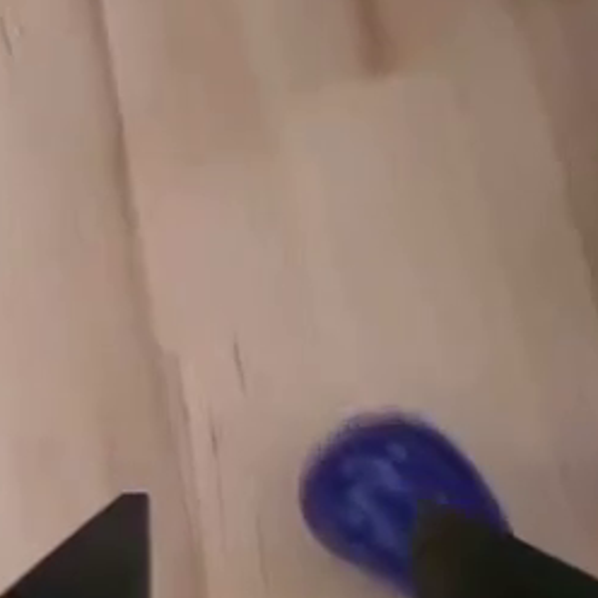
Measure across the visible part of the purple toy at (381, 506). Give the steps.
Actual span ≈ 3.7 cm
Opposite edges: (326, 549), (458, 448)
Span in the image = sqrt((458 - 326)^2 + (549 - 448)^2) = 166 px
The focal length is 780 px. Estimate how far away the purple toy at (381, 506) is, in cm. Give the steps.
Distance from the camera = focal length * actual span / span in the image = 780 * 3.7 / 166 = 17.4 cm
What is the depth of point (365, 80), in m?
0.221
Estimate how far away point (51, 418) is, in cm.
21.4
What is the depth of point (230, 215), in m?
0.219
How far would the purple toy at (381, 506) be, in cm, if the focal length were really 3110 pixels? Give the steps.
Distance from the camera = focal length * actual span / span in the image = 3110 * 3.7 / 166 = 69.3 cm
